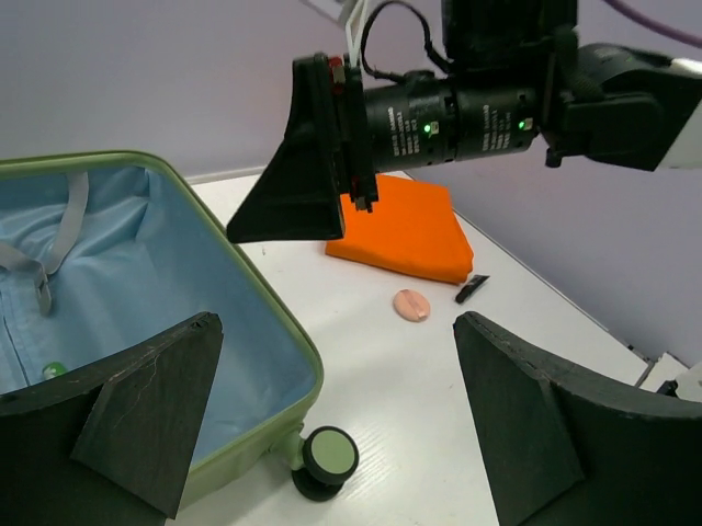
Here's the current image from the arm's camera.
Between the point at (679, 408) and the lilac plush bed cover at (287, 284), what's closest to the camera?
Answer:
not found
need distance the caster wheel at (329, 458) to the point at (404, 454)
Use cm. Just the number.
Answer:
11.7
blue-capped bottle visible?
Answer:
no
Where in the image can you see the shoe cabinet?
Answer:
no shoe cabinet in view
